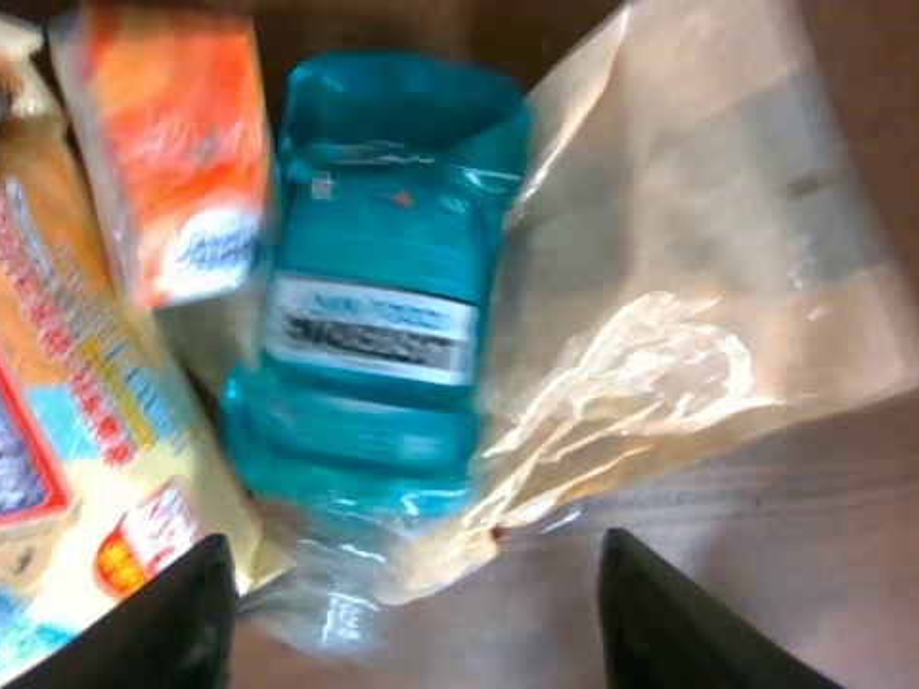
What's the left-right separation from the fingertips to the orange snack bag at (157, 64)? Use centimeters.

6.5cm to the left

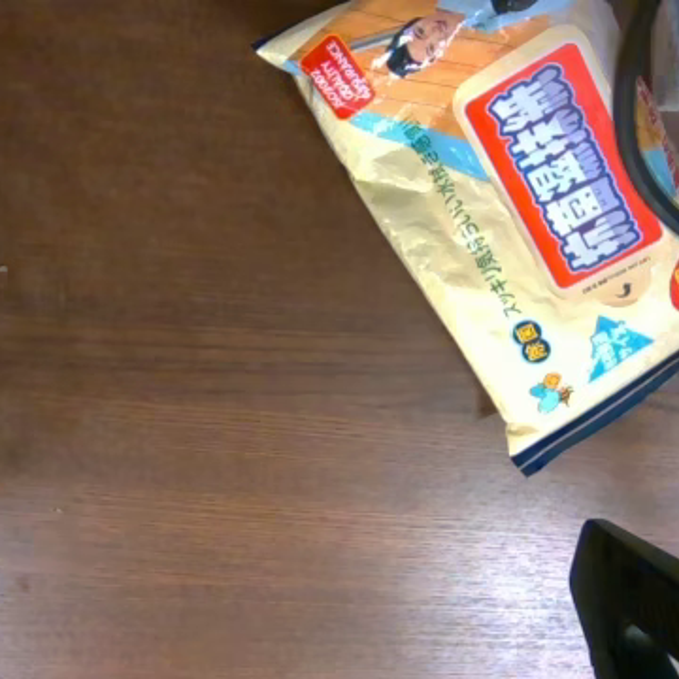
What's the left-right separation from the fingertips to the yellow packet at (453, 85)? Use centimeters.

6.7cm to the right

